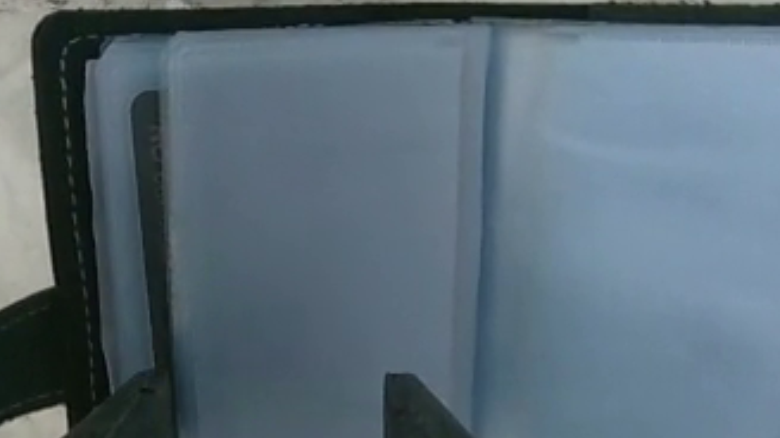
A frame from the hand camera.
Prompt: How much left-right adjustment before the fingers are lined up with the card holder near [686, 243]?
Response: 2.8 inches right

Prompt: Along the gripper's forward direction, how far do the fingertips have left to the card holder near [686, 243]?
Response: ~1.1 inches

